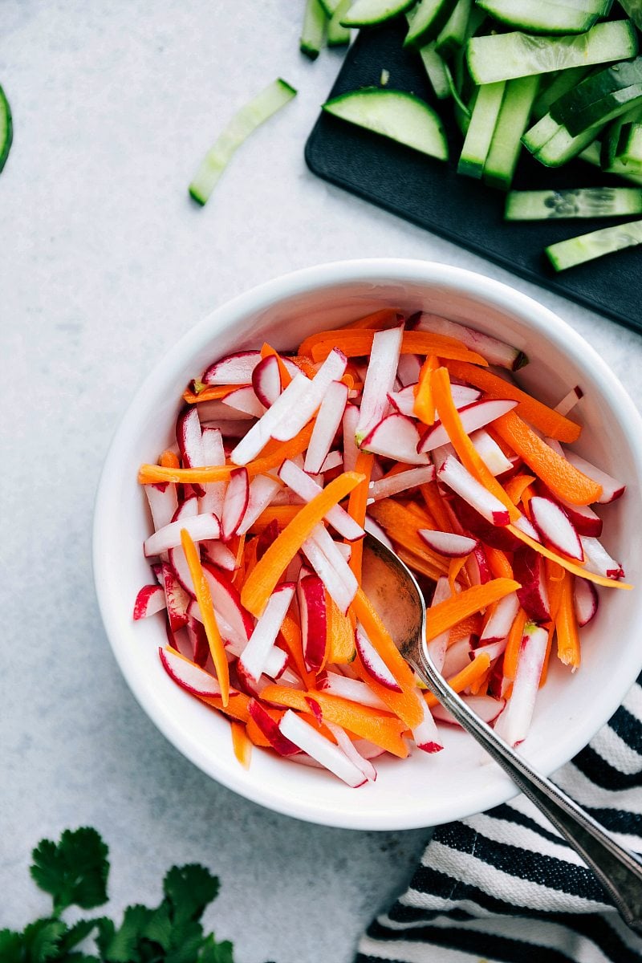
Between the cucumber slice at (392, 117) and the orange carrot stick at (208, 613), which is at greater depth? The cucumber slice
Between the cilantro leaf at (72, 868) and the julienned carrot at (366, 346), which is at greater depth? The cilantro leaf
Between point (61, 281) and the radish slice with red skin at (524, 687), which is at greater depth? Point (61, 281)
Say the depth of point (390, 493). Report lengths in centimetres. ~41.4 cm
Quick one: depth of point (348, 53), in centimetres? ~48.5 cm
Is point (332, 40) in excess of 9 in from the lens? Yes
